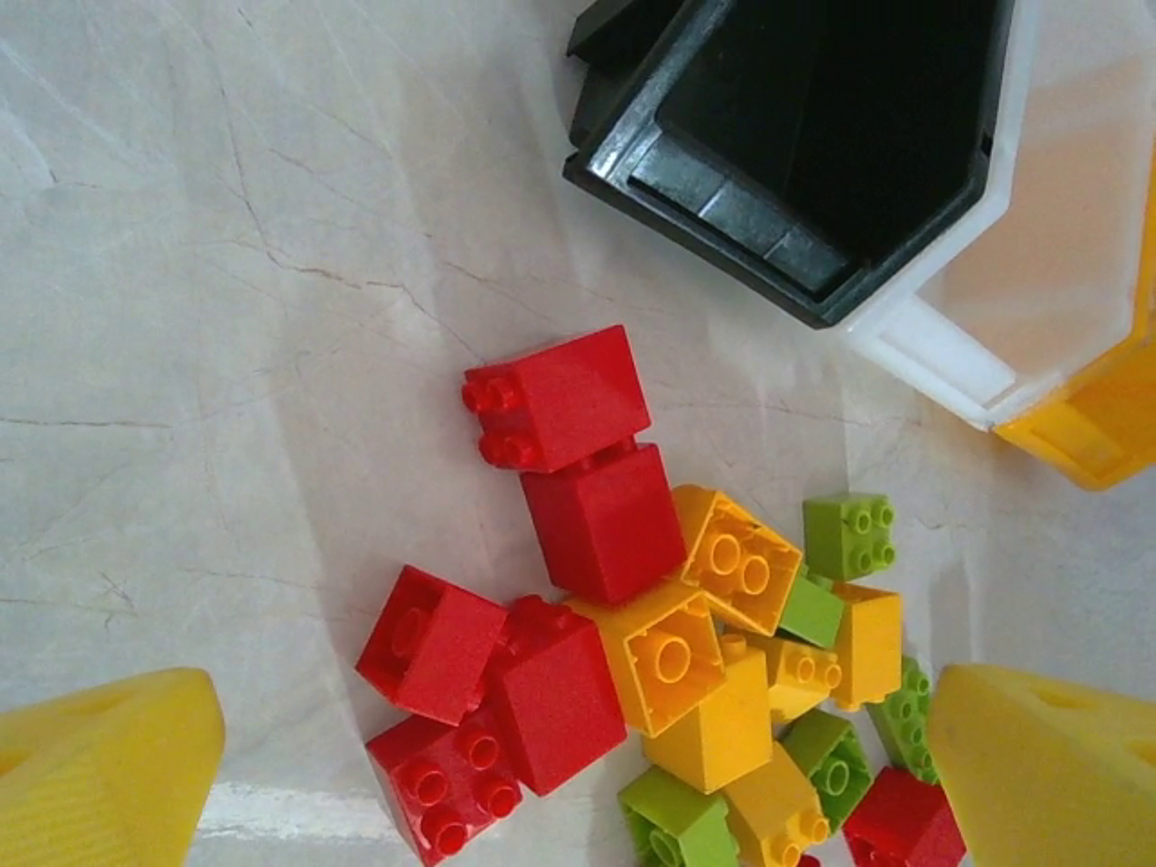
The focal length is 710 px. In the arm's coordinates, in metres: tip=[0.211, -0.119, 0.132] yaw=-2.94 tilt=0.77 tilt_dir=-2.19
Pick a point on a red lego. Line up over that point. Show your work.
Red lego: at (436, 636)
Where the gripper would land: (316, 583)
Offset right in the image ≈ 0.020 m
Offset up in the image ≈ -0.010 m
Image right, in the arm's axes = (cos(yaw), sin(yaw)) = (cos(-2.94), sin(-2.94)) = (-0.980, -0.200)
Image up, in the arm's axes = (-sin(yaw), cos(yaw)) = (0.200, -0.980)
Move = offset right × image right + offset up × image up = 0.020 × (-0.980, -0.200) + (-0.010) × (0.200, -0.980) = (-0.022, 0.006) m
New position = tip + move = (0.211, -0.119) + (-0.022, 0.006) = (0.189, -0.113) m
Distance to move = √((-0.022)² + 0.006²) = 0.023 m
Lined up to begin with (within 0.02 m)? 0.023 ≥ 0.02, so no
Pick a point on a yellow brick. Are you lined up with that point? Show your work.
Yellow brick: at (719, 741)
Where the gripper would land: (316, 583)
Offset right in the image ≈ 0.117 m
Offset up in the image ≈ -0.058 m
Image right, in the arm's axes = (cos(yaw), sin(yaw)) = (cos(-2.94), sin(-2.94)) = (-0.980, -0.200)
Image up, in the arm's axes = (-sin(yaw), cos(yaw)) = (0.200, -0.980)
Move = offset right × image right + offset up × image up = 0.117 × (-0.980, -0.200) + (-0.058) × (0.200, -0.980) = (-0.126, 0.033) m
New position = tip + move = (0.211, -0.119) + (-0.126, 0.033) = (0.085, -0.086) m
Distance to move = √((-0.126)² + 0.033²) = 0.130 m
Lined up (within 0.02 m)? 0.130 ≥ 0.02, so no
